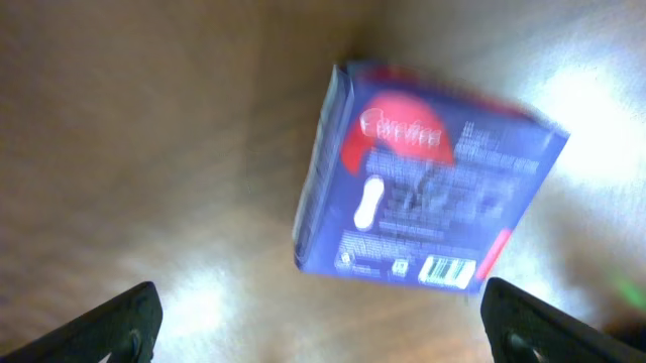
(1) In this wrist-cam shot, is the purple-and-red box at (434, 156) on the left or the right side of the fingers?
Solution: For the purple-and-red box at (434, 156), it's right.
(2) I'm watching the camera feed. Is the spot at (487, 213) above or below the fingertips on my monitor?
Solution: In the image, the spot at (487, 213) is above the fingertips.
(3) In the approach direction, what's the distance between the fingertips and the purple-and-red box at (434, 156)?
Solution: 84 millimeters along the approach axis.
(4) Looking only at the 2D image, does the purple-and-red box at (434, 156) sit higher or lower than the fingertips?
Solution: The purple-and-red box at (434, 156) is higher in the 2D image.
